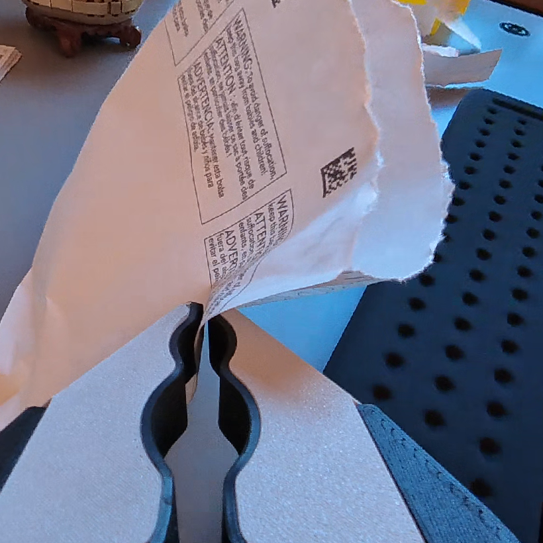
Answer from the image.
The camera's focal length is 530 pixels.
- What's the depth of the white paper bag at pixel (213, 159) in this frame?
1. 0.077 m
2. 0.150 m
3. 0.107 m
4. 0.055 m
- 2. 0.150 m
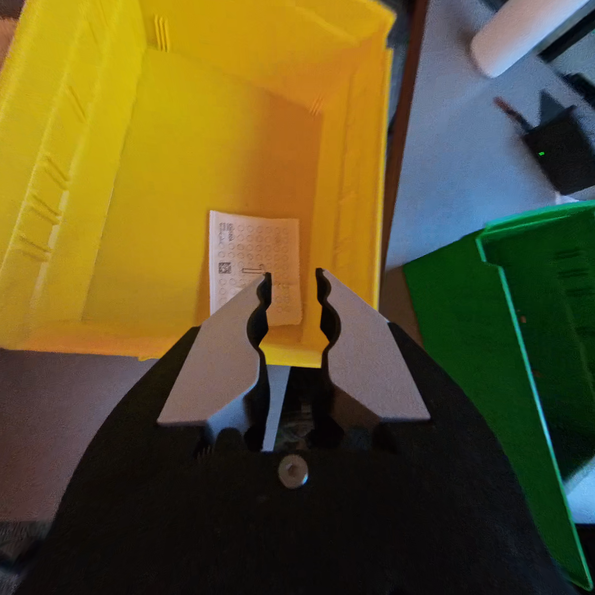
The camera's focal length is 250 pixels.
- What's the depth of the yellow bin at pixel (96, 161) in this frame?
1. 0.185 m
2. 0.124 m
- 1. 0.185 m
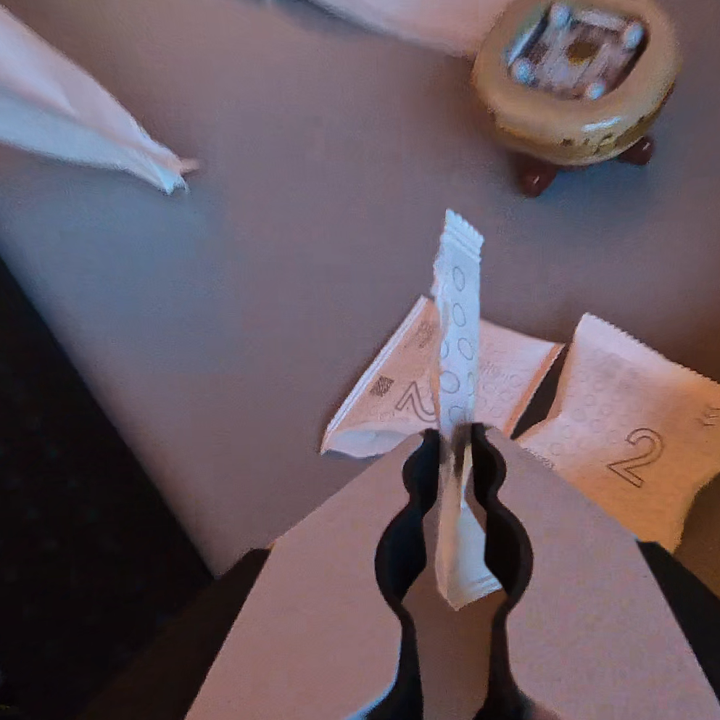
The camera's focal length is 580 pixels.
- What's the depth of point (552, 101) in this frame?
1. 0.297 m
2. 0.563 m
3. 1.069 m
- 1. 0.297 m
